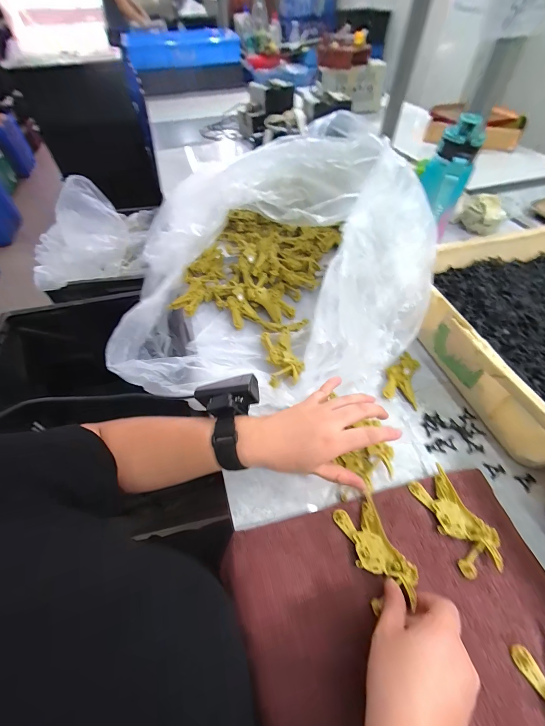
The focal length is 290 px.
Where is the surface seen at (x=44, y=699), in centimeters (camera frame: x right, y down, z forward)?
(-22.2, 32.9, 26.4)

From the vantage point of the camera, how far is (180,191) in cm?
60.4

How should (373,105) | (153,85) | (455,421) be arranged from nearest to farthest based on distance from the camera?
(455,421)
(373,105)
(153,85)

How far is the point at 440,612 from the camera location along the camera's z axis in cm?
23.2

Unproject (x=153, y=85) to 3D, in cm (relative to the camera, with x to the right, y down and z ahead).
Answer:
(-65.7, -151.5, 170.2)

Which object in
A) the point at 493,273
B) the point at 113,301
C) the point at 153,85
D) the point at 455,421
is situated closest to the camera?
the point at 455,421

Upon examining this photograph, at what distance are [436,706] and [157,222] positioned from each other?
2.470 feet

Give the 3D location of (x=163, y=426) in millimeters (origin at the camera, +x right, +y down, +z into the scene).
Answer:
(-124, 74, 329)

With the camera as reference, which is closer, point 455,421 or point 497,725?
point 497,725

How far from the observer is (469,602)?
0.278 m

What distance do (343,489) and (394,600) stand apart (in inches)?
4.38

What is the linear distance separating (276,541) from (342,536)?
0.238 ft

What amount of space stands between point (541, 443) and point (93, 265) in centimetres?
95.0

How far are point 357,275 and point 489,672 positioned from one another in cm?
42.4

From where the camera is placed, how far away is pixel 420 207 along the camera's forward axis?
0.417m

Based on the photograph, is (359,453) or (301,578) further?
(359,453)

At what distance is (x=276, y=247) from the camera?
58.1 centimetres

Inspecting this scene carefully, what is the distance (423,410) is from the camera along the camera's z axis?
41.5 cm

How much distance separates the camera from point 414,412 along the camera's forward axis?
0.414m

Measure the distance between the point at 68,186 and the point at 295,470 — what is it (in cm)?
99.1

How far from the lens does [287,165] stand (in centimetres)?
58.6

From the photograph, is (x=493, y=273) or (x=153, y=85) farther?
(x=153, y=85)

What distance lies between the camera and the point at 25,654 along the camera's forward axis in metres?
0.280
